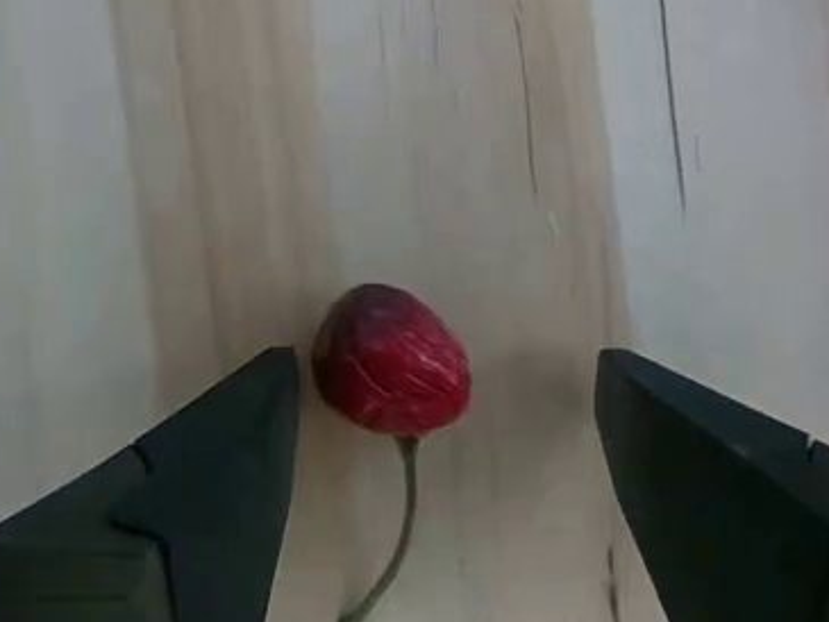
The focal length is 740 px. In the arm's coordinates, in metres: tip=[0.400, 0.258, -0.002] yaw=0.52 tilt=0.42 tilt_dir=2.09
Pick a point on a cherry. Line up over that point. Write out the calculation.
Cherry: at (389, 359)
Spot straight below the gripper: (468, 376)
Gap right in the picture: about -0.011 m
Gap up in the picture: about 0.004 m
Picture right, in the arm's axes = (cos(yaw), sin(yaw)) = (cos(0.52), sin(0.52)) = (0.868, 0.497)
Picture up, in the arm's axes = (-sin(yaw), cos(yaw)) = (-0.497, 0.868)
Move = gap right * picture right + gap up * picture up = -0.011 * (0.868, 0.497) + 0.004 * (-0.497, 0.868) = (-0.012, -0.002) m
Goal = tip + move = (0.400, 0.258) + (-0.012, -0.002) = (0.388, 0.256) m
Length of the move = sqrt((-0.012)^2 + (-0.002)^2) = 0.012 m
Lined up already (within 0.02 m)? 0.012 < 0.02, so yes
